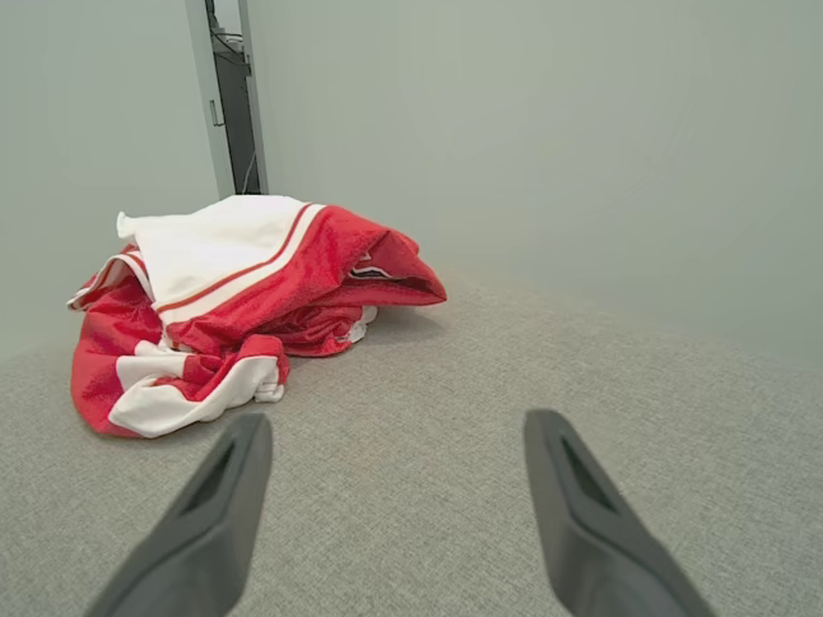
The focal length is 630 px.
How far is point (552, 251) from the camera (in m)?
0.832
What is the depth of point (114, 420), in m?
0.342
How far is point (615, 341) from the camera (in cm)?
42.5
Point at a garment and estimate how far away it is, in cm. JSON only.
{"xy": [247, 282], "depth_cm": 38.8}
